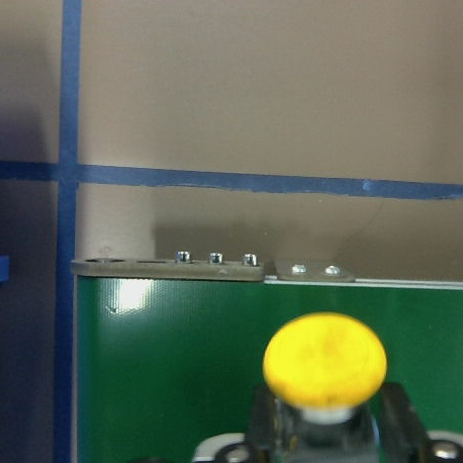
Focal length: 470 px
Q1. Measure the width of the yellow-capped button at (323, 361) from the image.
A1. 4.1 cm.

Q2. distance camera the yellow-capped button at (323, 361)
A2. 15.6 cm.

